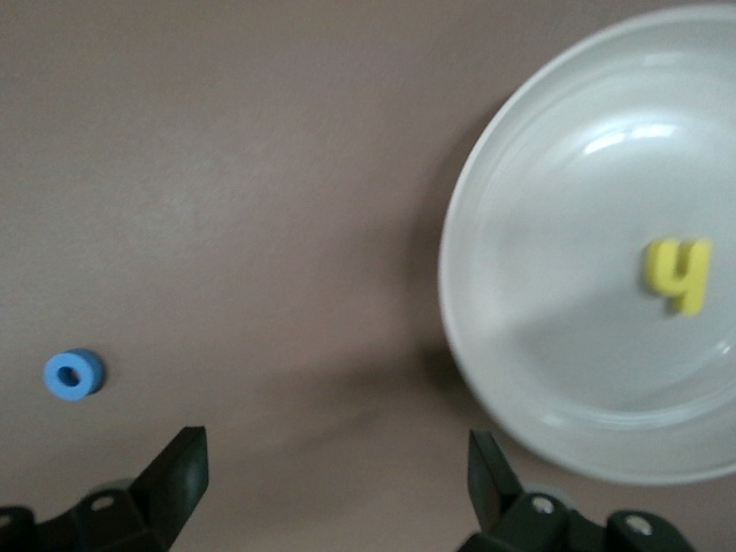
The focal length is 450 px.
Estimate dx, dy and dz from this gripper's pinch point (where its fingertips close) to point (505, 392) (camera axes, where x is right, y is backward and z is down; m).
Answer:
(0.072, -0.038, -0.008)

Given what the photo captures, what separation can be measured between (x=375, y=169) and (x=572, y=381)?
138 millimetres

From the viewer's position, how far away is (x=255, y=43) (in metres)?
0.201

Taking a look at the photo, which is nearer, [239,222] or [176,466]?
[176,466]

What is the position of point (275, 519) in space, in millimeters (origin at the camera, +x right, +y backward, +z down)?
(-51, -238, 130)

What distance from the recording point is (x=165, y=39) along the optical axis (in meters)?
0.202

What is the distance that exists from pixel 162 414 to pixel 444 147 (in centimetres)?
19.5

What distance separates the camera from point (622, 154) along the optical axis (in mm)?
198

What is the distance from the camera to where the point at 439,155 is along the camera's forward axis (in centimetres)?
20.5

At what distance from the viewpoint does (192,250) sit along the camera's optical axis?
0.216 metres

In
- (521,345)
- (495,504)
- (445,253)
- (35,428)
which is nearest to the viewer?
(495,504)

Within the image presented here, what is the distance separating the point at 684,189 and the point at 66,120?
0.289 metres

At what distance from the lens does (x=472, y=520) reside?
23.4cm

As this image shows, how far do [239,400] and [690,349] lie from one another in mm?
223

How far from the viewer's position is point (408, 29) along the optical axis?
0.647 feet

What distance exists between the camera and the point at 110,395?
0.754ft

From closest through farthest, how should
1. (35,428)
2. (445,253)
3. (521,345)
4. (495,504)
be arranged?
1. (495,504)
2. (445,253)
3. (521,345)
4. (35,428)

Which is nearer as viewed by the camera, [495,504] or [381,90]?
[495,504]

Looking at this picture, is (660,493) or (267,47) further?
(660,493)

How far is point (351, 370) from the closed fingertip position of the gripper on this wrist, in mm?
61

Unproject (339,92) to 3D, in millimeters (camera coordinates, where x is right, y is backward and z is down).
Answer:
(-14, -203, -85)

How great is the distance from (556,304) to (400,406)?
91 mm

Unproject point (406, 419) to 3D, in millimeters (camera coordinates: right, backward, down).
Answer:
(18, -226, 72)

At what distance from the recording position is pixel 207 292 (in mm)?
219

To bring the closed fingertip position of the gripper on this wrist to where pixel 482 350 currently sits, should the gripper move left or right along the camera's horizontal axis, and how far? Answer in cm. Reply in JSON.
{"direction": "right", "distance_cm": 6.1}

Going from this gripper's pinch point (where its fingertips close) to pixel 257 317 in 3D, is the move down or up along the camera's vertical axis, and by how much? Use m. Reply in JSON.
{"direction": "up", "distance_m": 0.040}

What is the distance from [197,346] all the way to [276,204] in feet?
0.272
